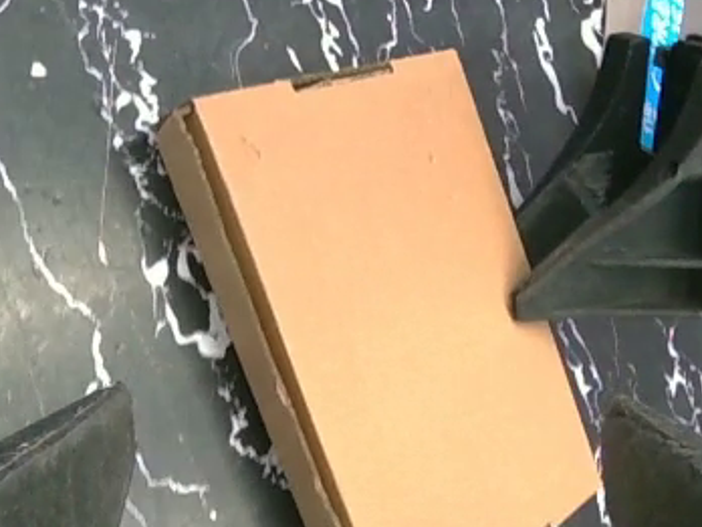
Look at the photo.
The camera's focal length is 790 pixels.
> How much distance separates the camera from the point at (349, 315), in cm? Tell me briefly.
I'd estimate 27.1 cm.
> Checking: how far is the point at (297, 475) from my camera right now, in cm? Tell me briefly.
That's 26.7 cm.
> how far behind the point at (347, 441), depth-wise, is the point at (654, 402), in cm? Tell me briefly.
The point at (654, 402) is 17.2 cm farther back.
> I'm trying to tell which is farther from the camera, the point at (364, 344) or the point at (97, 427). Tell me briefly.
It would be the point at (364, 344).
